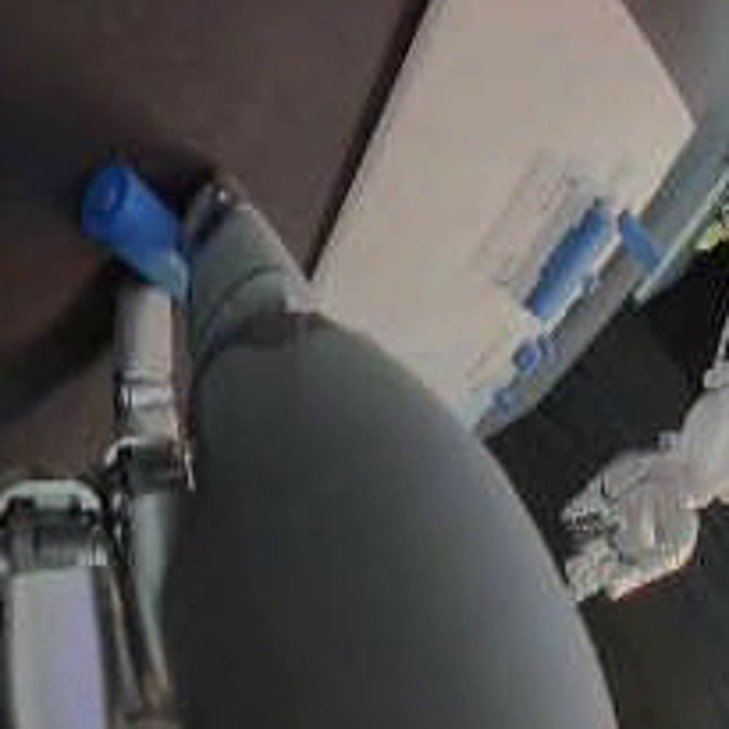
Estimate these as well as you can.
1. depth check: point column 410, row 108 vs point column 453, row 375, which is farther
point column 453, row 375
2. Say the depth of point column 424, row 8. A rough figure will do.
5 inches
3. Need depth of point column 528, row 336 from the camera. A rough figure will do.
16 inches
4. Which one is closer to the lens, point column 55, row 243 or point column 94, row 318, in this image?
point column 55, row 243
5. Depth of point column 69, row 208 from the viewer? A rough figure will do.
3 inches
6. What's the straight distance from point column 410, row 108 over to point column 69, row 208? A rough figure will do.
4 inches
